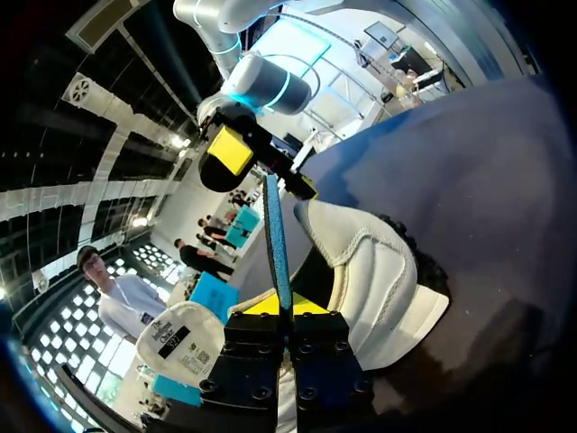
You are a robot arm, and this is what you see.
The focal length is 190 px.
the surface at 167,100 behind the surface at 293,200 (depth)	303 cm.
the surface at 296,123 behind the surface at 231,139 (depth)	373 cm.
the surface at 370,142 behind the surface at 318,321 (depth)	30 cm.
